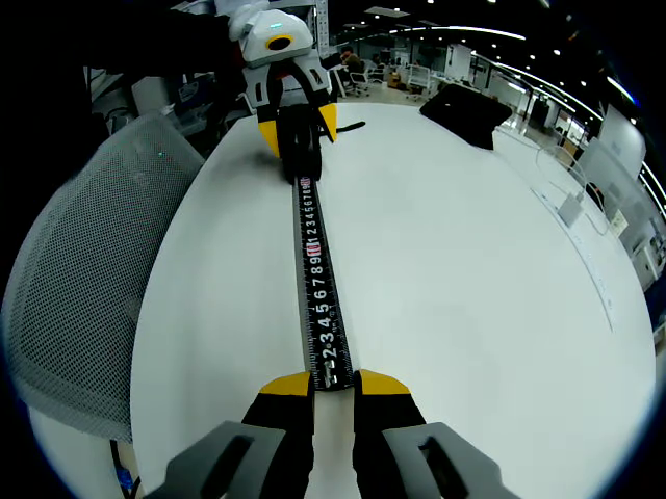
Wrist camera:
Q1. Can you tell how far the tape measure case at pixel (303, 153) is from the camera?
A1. About 21.6 cm.

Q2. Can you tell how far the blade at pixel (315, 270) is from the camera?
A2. About 16.0 cm.

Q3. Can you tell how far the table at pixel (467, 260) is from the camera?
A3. About 17.2 cm.

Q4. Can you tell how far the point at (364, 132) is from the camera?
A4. About 31.9 cm.

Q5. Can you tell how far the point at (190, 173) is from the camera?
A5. About 30.4 cm.

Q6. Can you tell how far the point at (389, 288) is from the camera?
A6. About 16.0 cm.

